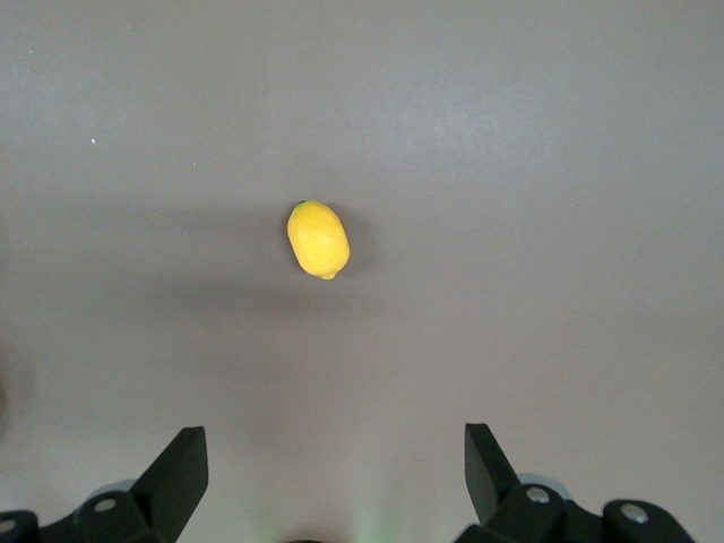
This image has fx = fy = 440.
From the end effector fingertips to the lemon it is 32.9 cm.
